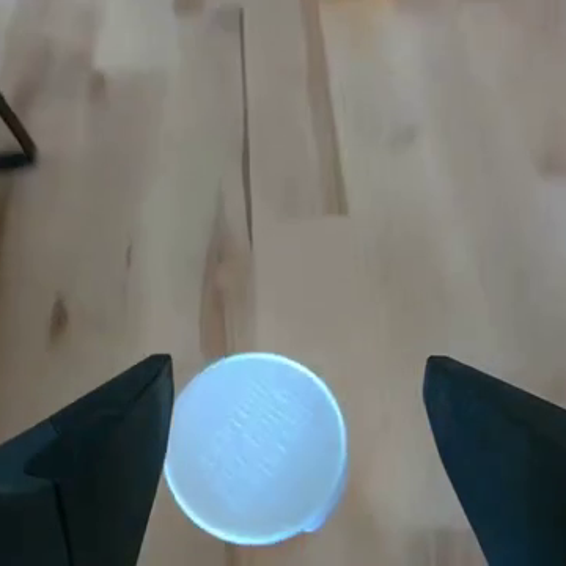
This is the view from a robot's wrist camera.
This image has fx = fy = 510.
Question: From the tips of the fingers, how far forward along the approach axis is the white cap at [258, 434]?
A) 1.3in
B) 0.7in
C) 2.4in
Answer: B)

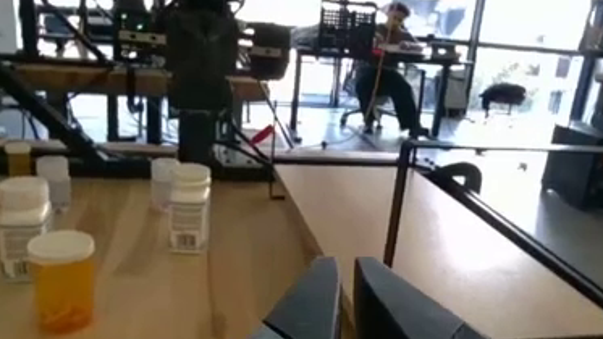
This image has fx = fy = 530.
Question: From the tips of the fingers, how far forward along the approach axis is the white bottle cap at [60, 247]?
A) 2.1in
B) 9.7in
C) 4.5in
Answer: B)

